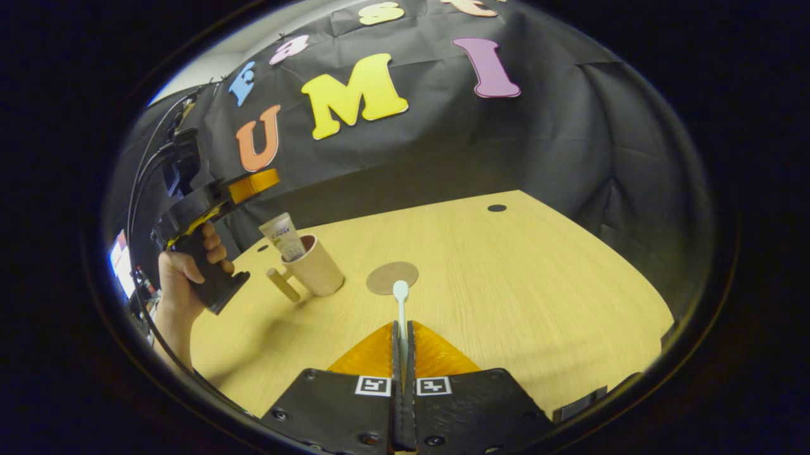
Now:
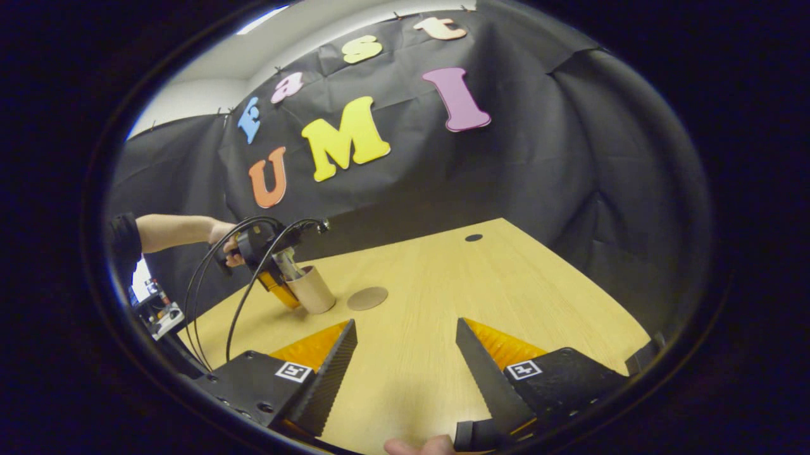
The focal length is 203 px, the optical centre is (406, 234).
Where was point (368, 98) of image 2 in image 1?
[385, 55]
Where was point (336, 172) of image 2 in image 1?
[340, 129]
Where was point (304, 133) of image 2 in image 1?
[304, 89]
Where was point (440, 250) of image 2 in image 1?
[463, 220]
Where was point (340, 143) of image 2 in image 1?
[347, 98]
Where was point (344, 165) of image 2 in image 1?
[350, 122]
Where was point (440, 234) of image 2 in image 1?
[455, 203]
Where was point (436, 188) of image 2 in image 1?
[456, 153]
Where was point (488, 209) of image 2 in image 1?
[507, 180]
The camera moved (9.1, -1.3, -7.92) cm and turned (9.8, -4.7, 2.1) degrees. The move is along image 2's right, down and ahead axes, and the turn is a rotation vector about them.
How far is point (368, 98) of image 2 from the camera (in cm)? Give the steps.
In image 1: (385, 55)
Lens distortion: too large to triangulate
Depth ≈ 61.6 cm
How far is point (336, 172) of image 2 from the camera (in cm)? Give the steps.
In image 1: (340, 129)
Lens distortion: too large to triangulate
Depth ≈ 73.0 cm
